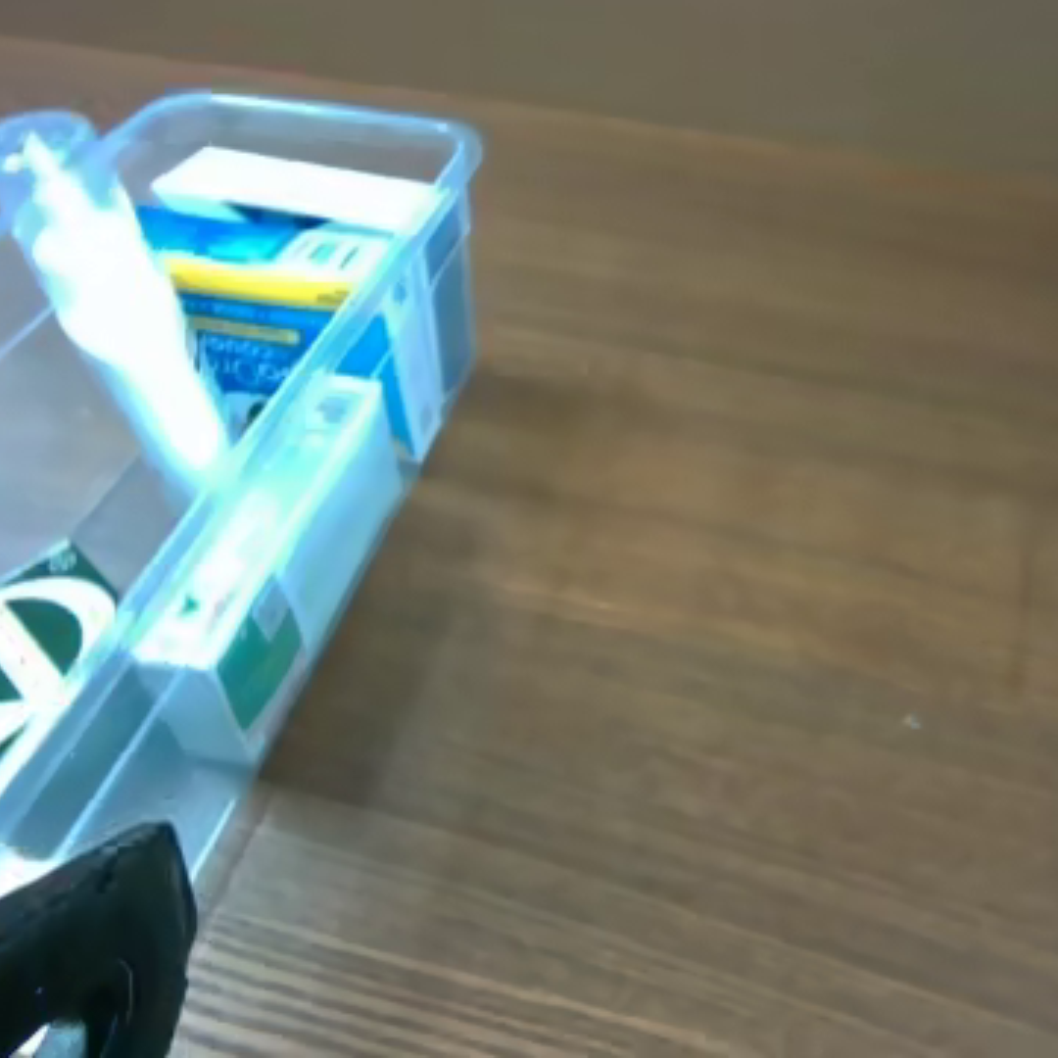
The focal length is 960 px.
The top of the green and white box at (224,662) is 57 mm above the table.
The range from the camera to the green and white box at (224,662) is 251 mm.
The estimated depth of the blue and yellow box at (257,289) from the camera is 317 mm.
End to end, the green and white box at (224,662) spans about 128 mm.
